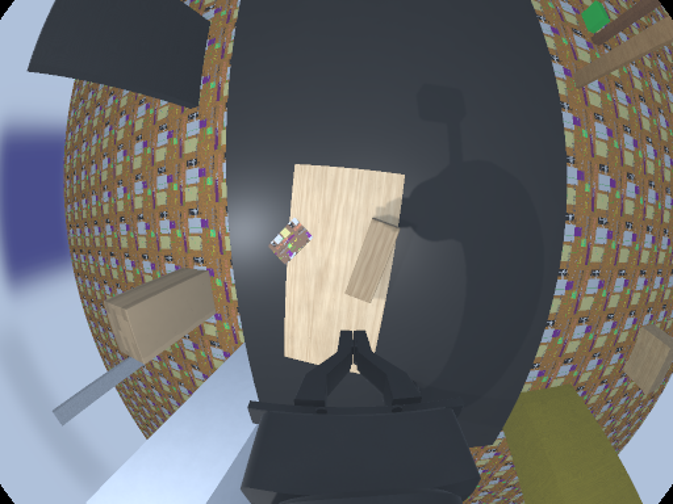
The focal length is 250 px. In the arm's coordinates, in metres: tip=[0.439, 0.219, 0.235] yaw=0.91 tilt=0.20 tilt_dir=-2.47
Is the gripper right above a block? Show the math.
Block: pixel (372, 260)
Where the gripper would land: (376, 251)
Offset right in the picture ≈ -0.006 m
Offset up in the picture ≈ -0.018 m
Picture right, in the arm's axes = (cos(yaw), sin(yaw)) = (cos(0.91), sin(0.91)) = (0.614, 0.790)
Picture up, in the arm's axes = (-sin(yaw), cos(yaw)) = (-0.790, 0.614)
Move = offset right * picture right + offset up * picture up = -0.006 * (0.614, 0.790) + (-0.018) * (-0.790, 0.614) = (0.011, -0.016) m
Target = tip + move = (0.439, 0.219) + (0.011, -0.016) = (0.450, 0.203) m
Length of the move = sqrt(0.011^2 + (-0.016)^2) = 0.019 m
Lined up (within 0.02 m)? 0.019 < 0.02, so yes
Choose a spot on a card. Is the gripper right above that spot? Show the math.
Card: pixel (291, 240)
Where the gripper would land: (376, 251)
Offset right in the picture ≈ -0.170 m
Offset up in the picture ≈ 0.006 m
Picture right, in the arm's axes = (cos(yaw), sin(yaw)) = (cos(0.91), sin(0.91)) = (0.614, 0.790)
Picture up, in the arm's axes = (-sin(yaw), cos(yaw)) = (-0.790, 0.614)
Move = offset right * picture right + offset up * picture up = -0.170 * (0.614, 0.790) + 0.006 * (-0.790, 0.614) = (-0.109, -0.131) m
Target = tip + move = (0.439, 0.219) + (-0.109, -0.131) = (0.330, 0.088) m
Length of the move = sqrt((-0.109)^2 + (-0.131)^2) = 0.170 m
Lined up (within 0.02 m)? 0.170 >= 0.02, so no
